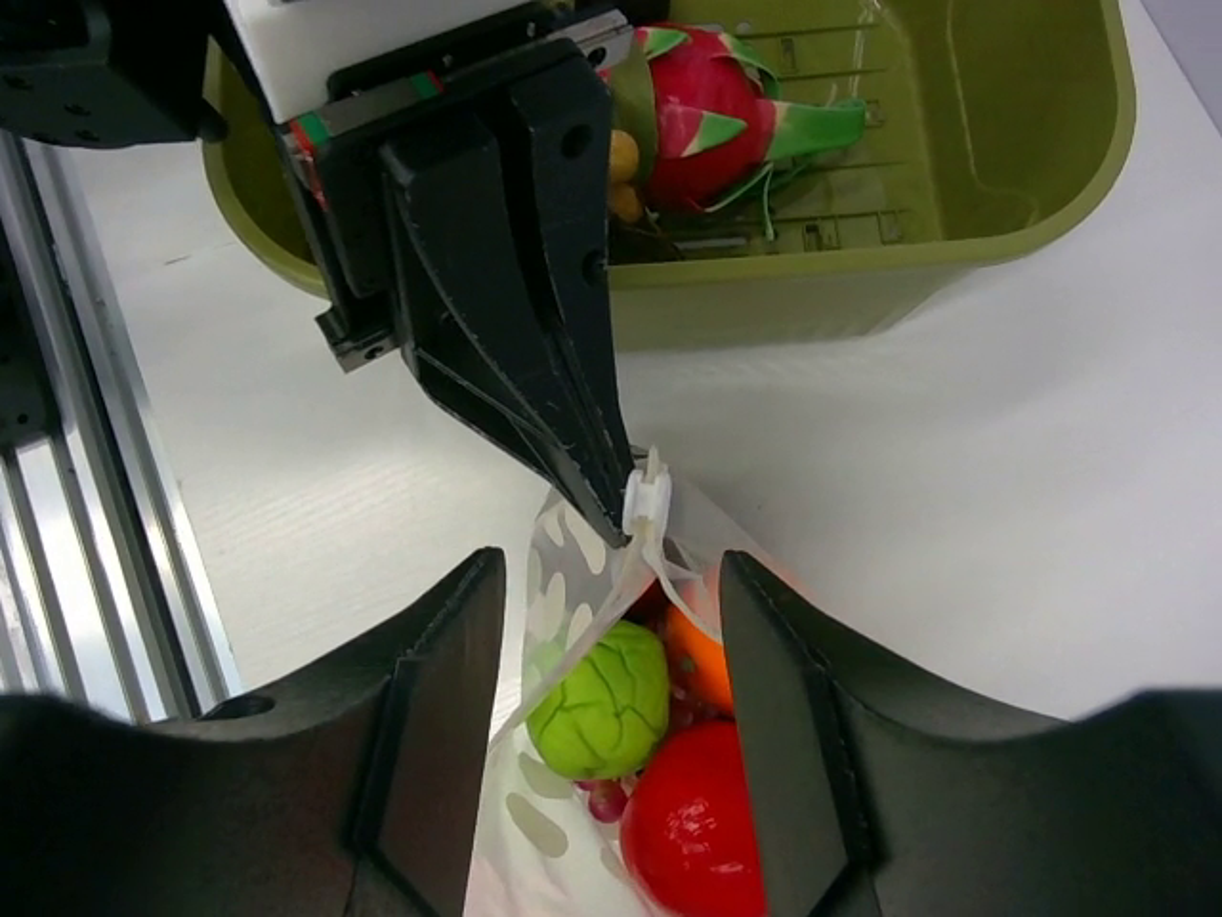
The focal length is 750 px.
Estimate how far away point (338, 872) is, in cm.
6.6
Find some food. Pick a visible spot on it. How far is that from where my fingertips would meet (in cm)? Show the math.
Where the fingertips would meet: at (609, 564), depth ~ 14.9 cm
Food: at (600, 725), depth ~ 30.4 cm
Forward = object depth - fingertip depth = 30.4 - 14.9 = 15.5 cm
Right of the fingertips ~ -0.6 cm
Down from the fingertips ~ 8.6 cm
Distance = sqrt(forward**2 + right**2 + down**2) = sqrt(15.5**2 + (-0.6)**2 + 8.6**2) = 17.7 cm
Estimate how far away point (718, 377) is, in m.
0.457
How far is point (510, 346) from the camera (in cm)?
17.5
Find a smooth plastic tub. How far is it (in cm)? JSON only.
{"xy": [1003, 104], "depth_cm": 38.9}
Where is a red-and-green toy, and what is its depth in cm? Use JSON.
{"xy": [701, 109], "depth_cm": 36.9}
